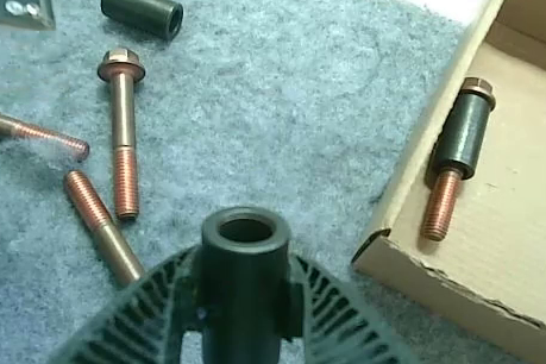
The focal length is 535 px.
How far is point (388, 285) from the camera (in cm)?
21.3
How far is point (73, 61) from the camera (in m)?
0.247
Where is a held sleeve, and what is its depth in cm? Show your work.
Position in the image: (240, 335)
Edge pixels: (196, 298), (289, 290)
Span in pixels = √((289 − 196)² + (298 − 290)²) = 93 px
True span ≈ 2.0 cm
Distance = focal length × true span / span in pixels = 535 × 2.0 / 93 = 11.5 cm
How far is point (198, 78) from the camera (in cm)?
24.8
